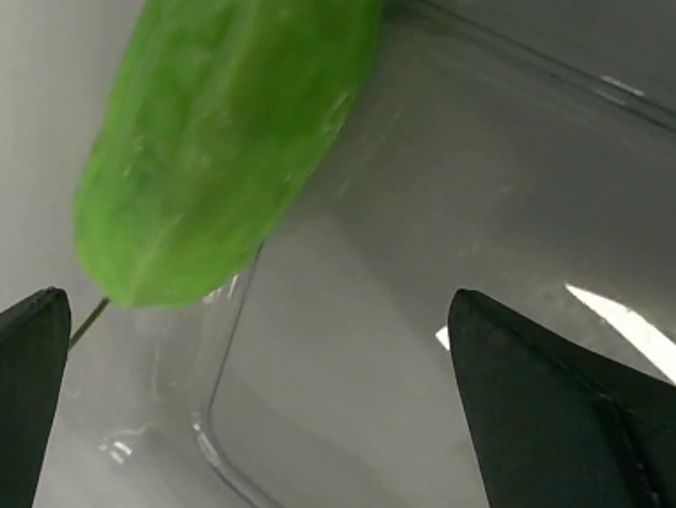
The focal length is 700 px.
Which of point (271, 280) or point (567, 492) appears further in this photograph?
point (271, 280)

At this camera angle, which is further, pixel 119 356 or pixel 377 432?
pixel 119 356

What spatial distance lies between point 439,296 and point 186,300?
0.214ft

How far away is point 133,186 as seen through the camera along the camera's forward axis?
14.8 centimetres

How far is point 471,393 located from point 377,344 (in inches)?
2.34

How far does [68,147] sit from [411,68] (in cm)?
13.4

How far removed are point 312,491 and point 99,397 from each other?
0.106 m

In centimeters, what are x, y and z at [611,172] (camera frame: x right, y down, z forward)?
(5.6, -1.7, 14.9)

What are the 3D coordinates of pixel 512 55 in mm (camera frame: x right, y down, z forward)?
(36, -42, 149)

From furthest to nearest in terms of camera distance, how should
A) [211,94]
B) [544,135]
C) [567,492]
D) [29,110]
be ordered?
[29,110] → [544,135] → [211,94] → [567,492]

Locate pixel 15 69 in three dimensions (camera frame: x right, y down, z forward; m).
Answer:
(-0.115, -0.066, 0.234)

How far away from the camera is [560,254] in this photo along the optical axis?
0.532 ft

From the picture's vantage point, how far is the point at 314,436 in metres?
0.230

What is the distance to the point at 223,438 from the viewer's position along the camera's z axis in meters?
0.256

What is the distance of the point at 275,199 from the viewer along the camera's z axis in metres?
0.151

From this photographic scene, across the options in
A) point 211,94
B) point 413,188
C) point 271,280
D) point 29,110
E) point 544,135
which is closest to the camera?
point 211,94

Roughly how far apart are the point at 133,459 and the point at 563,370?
238mm

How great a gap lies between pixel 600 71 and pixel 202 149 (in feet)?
0.264

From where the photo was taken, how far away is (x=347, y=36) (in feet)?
0.427

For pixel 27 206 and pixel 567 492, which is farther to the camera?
pixel 27 206

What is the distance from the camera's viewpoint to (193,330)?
239 mm

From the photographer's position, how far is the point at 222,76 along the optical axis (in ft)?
0.415

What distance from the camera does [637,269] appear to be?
0.508ft
